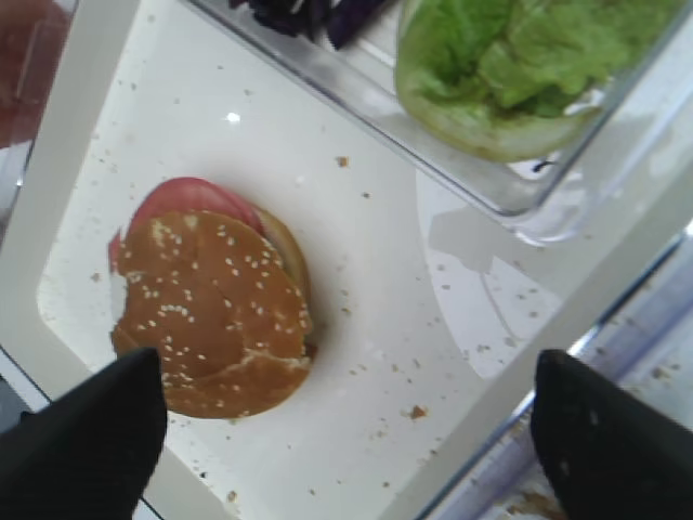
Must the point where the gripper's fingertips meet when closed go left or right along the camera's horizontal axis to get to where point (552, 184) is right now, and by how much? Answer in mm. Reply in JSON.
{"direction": "right", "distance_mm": 52}

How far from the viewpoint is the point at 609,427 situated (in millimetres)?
88

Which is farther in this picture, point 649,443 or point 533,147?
point 533,147

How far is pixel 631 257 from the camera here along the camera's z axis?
178mm

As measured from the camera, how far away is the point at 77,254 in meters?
0.298

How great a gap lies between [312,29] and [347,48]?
1.6 cm

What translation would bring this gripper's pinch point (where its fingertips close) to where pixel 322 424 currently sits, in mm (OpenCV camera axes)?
(-13, 51, 127)

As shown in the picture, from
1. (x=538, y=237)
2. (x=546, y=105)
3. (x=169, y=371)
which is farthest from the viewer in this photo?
(x=169, y=371)

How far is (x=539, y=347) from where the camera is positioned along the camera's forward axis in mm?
198

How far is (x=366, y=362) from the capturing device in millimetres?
231

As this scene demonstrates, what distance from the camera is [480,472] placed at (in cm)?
22.0

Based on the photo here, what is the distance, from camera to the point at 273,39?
8.66 inches

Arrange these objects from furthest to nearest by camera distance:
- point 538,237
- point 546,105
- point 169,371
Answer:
1. point 169,371
2. point 546,105
3. point 538,237

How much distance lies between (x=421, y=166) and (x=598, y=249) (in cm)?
6.9

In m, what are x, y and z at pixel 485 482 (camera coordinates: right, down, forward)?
(0.056, 0.099, 0.220)

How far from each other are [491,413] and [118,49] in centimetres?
23.8

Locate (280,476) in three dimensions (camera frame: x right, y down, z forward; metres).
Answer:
(-0.034, 0.115, 0.263)

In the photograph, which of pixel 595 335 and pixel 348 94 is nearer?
pixel 595 335

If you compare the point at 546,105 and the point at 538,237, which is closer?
the point at 538,237

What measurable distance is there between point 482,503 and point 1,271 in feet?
0.896

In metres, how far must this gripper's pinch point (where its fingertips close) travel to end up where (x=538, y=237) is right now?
0.067

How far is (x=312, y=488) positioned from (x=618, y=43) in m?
0.224

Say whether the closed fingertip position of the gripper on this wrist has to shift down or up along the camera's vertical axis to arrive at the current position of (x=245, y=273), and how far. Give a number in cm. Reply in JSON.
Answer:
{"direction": "up", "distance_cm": 2.2}

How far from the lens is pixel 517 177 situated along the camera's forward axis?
7.38 inches

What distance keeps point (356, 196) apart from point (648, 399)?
0.130 m

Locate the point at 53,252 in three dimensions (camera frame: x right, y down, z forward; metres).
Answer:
(-0.170, 0.005, 0.307)

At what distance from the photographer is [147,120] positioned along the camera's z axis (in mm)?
260
